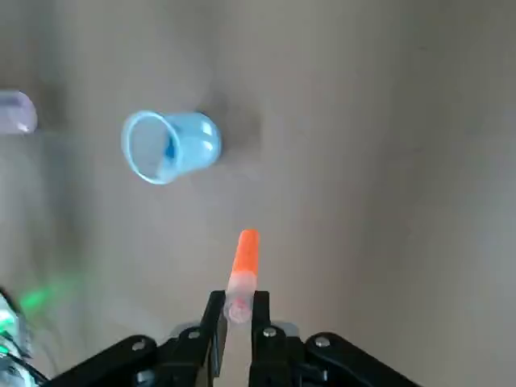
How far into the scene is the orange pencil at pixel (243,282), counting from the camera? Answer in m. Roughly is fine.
It's roughly 0.16 m from the lens.
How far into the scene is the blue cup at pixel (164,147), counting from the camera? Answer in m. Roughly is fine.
It's roughly 0.41 m from the lens.
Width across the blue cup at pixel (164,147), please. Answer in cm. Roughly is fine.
Around 8 cm, I'd say.
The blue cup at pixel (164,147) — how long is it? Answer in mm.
I'd say 134 mm.
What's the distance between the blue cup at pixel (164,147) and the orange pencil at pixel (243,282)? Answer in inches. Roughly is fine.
It's about 12 in.
